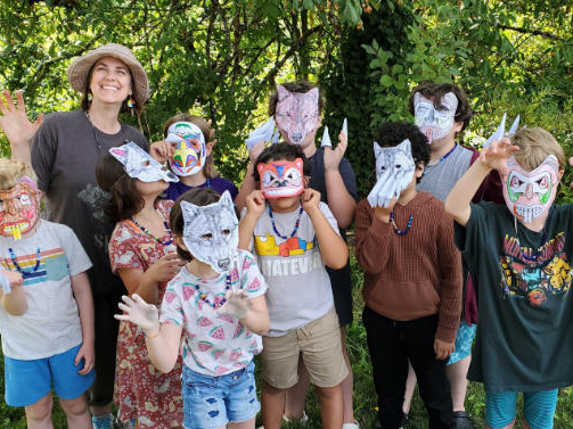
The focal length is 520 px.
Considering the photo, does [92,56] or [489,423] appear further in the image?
[92,56]

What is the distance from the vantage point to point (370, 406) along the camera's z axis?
3.27 meters

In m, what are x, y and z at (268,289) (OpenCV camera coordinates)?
(-0.08, 0.35, 2.42)

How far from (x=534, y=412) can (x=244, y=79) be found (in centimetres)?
452

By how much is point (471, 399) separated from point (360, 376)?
742 mm

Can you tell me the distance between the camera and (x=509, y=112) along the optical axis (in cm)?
454

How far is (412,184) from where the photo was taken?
7.95ft

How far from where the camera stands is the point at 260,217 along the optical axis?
2.48 meters

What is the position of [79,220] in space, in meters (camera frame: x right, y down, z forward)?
(-1.04, 0.03, 2.66)

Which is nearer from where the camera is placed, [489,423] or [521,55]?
[489,423]

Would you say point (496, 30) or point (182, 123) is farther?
point (496, 30)

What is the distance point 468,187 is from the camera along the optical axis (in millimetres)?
1972

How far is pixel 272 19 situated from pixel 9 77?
3321mm

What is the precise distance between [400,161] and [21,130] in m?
1.88

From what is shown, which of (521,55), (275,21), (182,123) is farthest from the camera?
(521,55)

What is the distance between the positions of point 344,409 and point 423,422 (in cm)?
53

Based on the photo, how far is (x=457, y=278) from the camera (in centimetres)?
239

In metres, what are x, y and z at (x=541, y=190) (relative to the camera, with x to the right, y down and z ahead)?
(0.99, -0.09, 2.01)

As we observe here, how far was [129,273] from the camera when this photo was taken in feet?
7.61

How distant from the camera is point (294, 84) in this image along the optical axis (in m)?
2.83

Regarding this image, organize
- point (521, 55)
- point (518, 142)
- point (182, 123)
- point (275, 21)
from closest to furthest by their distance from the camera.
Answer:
1. point (518, 142)
2. point (182, 123)
3. point (275, 21)
4. point (521, 55)

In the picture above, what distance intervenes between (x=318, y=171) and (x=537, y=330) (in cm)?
125

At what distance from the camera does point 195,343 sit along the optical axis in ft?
6.94
